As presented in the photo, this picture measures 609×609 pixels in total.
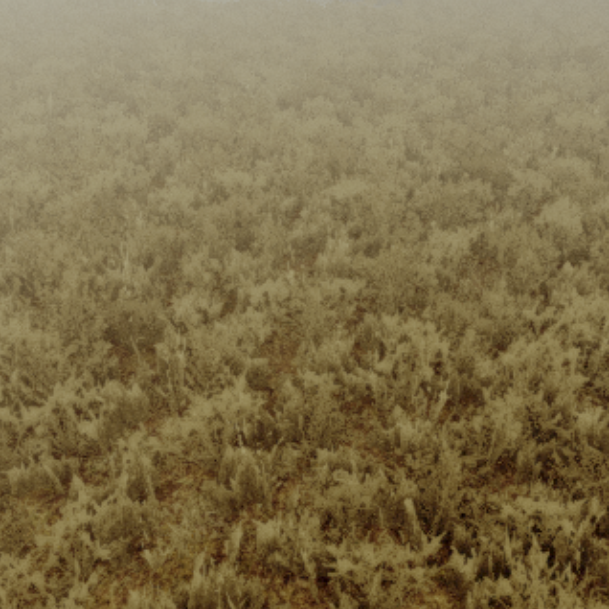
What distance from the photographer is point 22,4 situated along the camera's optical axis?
1614 centimetres

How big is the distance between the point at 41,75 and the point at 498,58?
8910 millimetres

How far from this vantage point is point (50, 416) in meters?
4.39

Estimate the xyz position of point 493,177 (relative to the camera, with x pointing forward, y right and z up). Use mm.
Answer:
(7523, 2433, 1639)

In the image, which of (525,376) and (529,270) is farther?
(529,270)

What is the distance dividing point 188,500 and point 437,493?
4.89 ft

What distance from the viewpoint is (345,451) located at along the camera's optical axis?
167 inches

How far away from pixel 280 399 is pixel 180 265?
2.22 m

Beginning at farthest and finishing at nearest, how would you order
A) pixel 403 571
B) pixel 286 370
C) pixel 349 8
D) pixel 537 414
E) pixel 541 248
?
1. pixel 349 8
2. pixel 541 248
3. pixel 286 370
4. pixel 537 414
5. pixel 403 571

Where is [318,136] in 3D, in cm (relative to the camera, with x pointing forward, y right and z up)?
(890, 23, 253)

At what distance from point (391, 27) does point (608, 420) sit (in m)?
13.2

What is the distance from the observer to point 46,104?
9.73 m

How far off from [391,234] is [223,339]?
2733 millimetres

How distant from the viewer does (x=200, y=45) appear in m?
12.2

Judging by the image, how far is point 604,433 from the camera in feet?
14.0

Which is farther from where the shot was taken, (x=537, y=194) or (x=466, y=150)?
(x=466, y=150)

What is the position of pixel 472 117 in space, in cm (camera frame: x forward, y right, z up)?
(945, 275, 305)

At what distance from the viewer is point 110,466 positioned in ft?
14.7

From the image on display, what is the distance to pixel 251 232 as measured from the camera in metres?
6.48

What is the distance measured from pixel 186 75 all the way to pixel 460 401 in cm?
815

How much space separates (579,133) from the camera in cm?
855

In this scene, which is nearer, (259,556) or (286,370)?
(259,556)

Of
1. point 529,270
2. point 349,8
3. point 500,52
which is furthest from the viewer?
point 349,8
